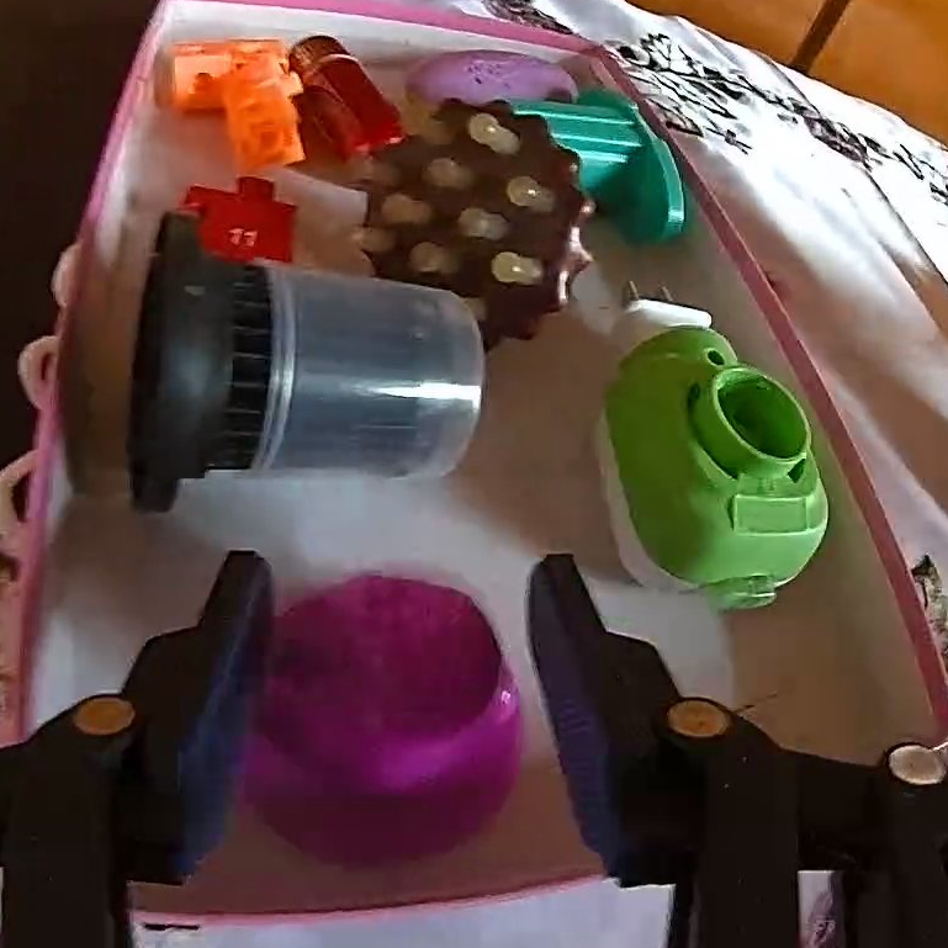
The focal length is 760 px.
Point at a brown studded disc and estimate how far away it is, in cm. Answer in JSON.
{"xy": [480, 204], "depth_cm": 17.3}
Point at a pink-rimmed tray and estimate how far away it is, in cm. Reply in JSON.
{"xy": [836, 666], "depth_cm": 16.1}
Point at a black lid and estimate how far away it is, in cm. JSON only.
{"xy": [200, 387], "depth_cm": 12.2}
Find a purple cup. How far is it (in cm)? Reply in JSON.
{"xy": [385, 732], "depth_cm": 10.4}
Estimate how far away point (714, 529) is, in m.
0.146
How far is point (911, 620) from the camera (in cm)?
14.4
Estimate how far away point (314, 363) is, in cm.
13.2
